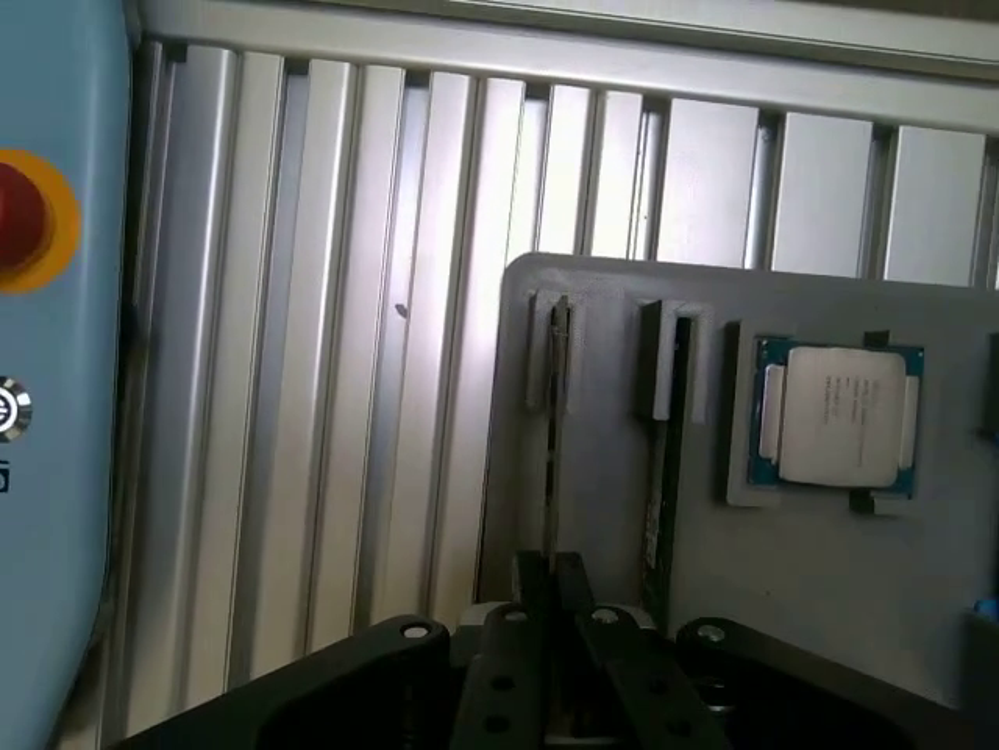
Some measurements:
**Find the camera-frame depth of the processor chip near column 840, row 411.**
Approximately 19cm.

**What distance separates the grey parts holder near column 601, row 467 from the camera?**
Depth: 21cm.

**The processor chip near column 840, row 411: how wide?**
Close to 5cm.

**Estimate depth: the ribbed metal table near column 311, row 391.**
Roughly 21cm from the viewpoint.

